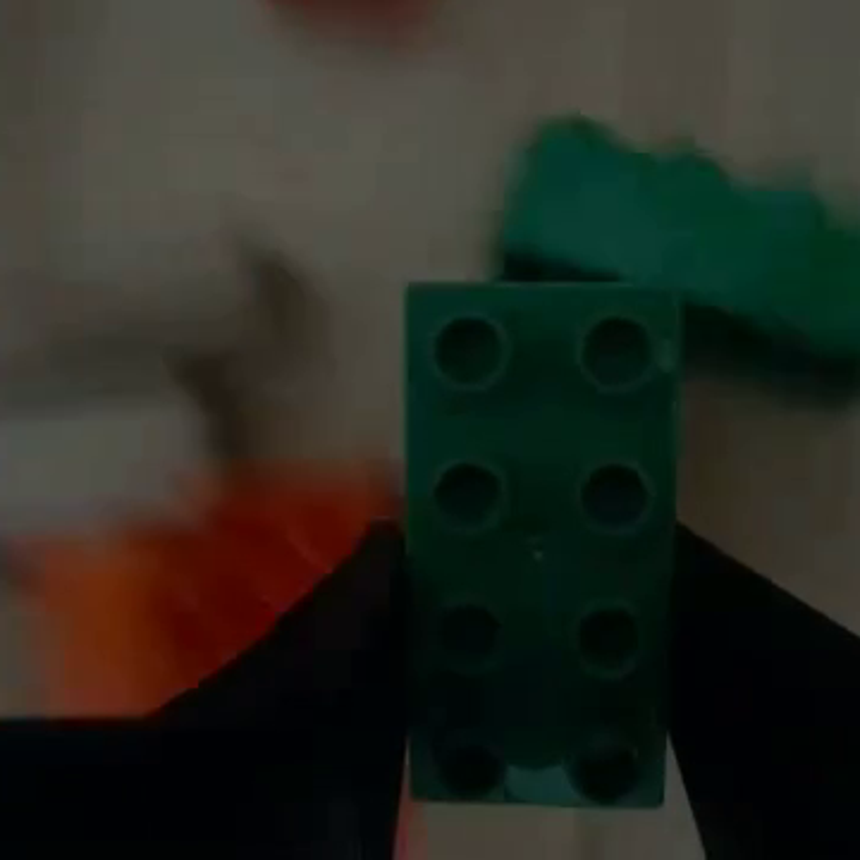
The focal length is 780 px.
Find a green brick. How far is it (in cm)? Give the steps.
Position in the image: (543, 359)
Opposite edges: (543, 285), (543, 803)
Apparent span = 803 - 285 = 518 px
True span ≈ 6.0 cm
Depth = focal length * true span / apparent span = 780 * 6.0 / 518 = 9.0 cm
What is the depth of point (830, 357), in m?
0.110
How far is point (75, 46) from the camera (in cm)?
14.9
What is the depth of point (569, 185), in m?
0.115
